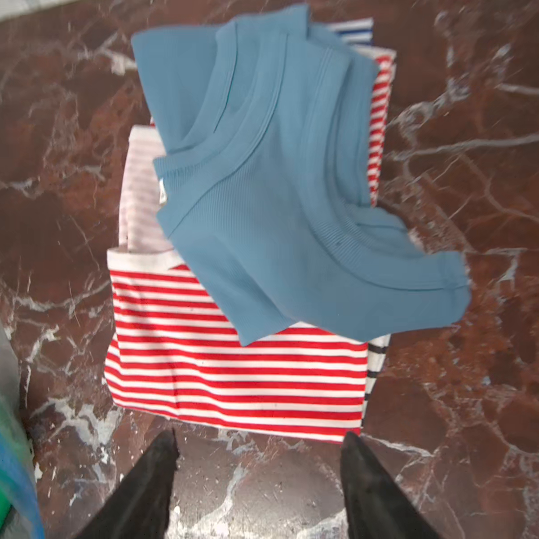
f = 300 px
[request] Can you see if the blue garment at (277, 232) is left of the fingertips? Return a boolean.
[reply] false
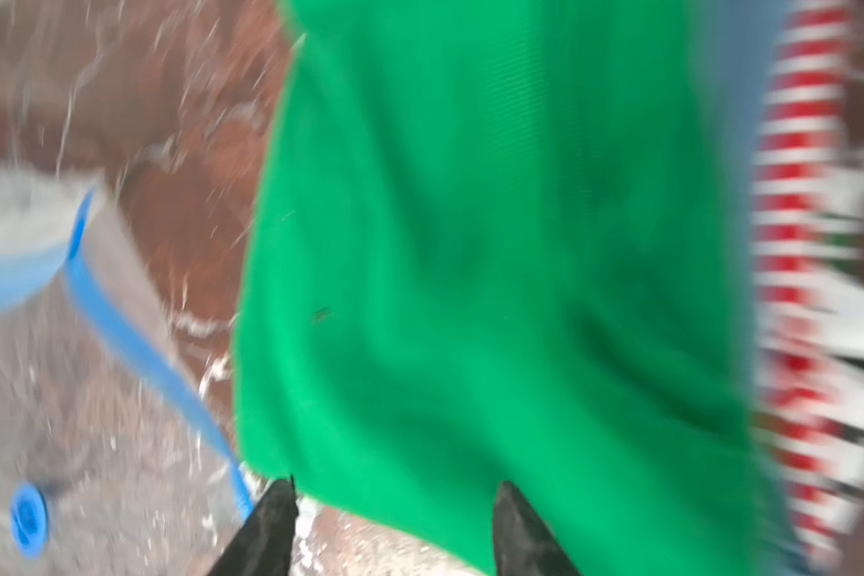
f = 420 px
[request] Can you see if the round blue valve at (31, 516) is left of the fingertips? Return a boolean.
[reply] true
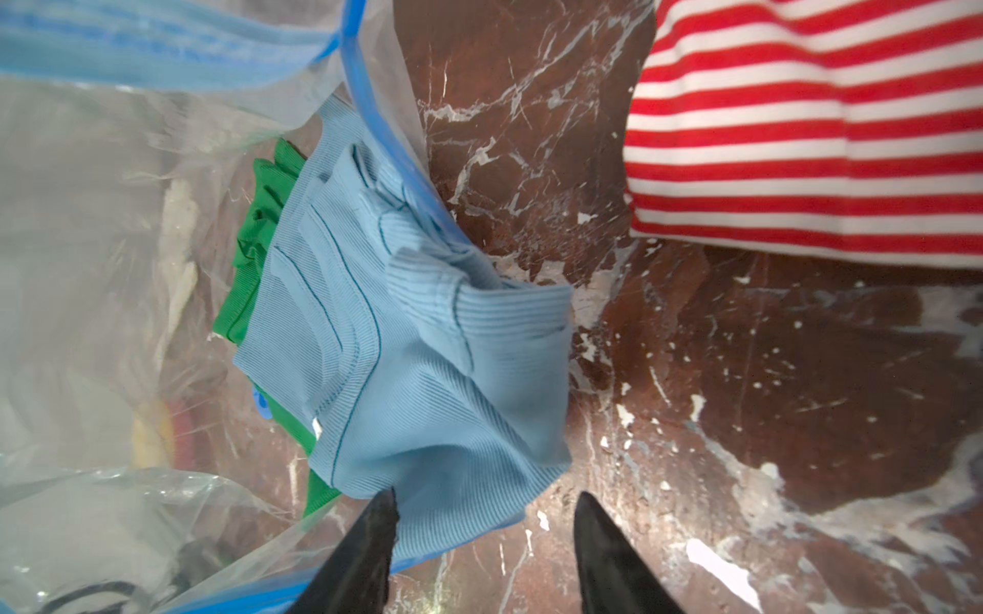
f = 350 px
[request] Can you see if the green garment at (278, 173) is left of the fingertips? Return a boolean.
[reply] true
